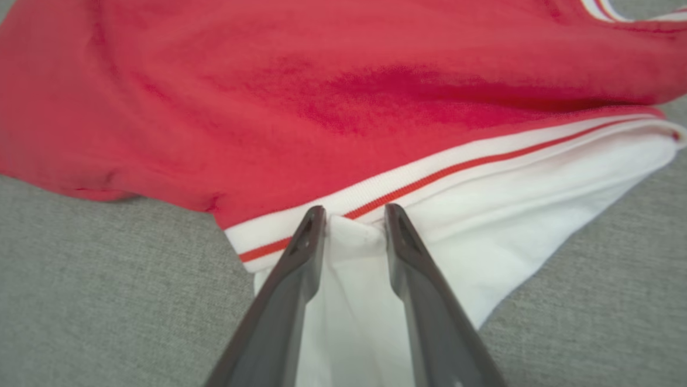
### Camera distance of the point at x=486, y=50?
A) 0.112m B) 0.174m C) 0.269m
A

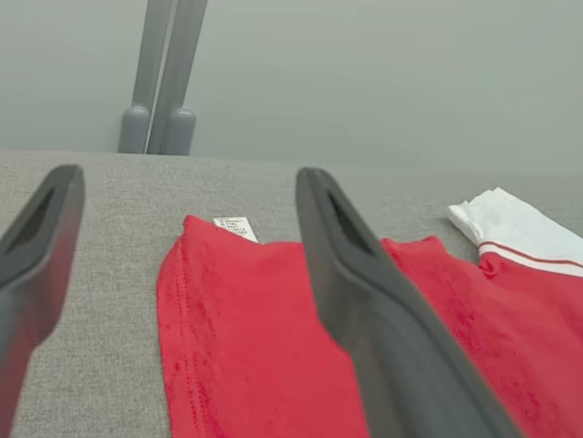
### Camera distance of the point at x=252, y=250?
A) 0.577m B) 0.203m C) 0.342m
C

